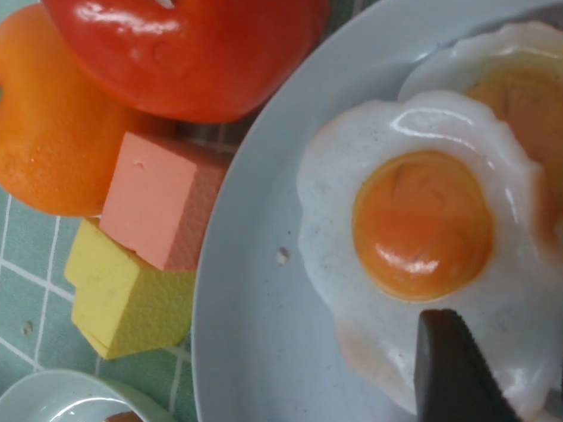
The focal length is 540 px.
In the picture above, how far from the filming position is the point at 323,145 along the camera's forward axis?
13.5 cm

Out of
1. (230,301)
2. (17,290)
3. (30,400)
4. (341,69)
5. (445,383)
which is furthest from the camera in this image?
(17,290)

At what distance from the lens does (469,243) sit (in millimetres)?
109

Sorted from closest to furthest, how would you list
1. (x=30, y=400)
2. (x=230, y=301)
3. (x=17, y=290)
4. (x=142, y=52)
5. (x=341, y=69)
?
(x=142, y=52) < (x=341, y=69) < (x=230, y=301) < (x=30, y=400) < (x=17, y=290)

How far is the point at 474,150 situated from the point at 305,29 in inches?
2.60

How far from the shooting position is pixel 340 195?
0.439ft

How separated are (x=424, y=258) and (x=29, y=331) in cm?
23.0

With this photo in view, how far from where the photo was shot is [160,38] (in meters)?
0.132

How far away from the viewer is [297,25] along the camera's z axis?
0.497ft

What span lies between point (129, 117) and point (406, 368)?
12.2cm

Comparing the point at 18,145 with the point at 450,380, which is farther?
the point at 18,145

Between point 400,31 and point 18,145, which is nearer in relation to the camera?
point 400,31

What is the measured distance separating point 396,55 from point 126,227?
10.1 centimetres

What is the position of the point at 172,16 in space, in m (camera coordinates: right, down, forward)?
(-0.026, -0.046, 0.129)

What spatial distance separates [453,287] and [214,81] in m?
0.080

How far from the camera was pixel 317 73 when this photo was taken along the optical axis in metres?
0.157

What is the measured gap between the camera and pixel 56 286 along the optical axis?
262 millimetres

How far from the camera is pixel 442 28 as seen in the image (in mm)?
142

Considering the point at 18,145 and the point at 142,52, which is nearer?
the point at 142,52

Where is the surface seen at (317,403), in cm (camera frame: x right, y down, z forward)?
(1.1, 6.0, 16.8)

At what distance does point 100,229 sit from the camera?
0.188m

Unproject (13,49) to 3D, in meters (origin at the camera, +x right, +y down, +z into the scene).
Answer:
(-0.087, -0.052, 0.179)

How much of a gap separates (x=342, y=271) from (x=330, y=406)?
0.176ft
